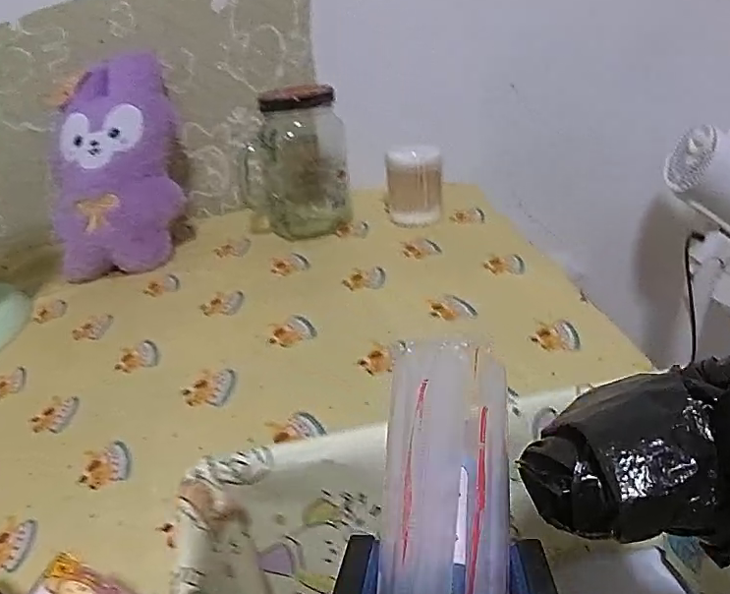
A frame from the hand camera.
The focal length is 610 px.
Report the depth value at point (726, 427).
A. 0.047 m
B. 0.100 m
B
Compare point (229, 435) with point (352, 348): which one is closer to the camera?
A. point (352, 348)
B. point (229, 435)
B
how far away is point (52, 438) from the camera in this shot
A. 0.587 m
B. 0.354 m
B
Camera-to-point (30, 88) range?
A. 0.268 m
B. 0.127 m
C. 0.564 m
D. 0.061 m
C
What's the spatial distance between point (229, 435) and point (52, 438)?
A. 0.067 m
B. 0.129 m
B
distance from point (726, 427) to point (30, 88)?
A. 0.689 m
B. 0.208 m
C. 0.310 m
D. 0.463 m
A
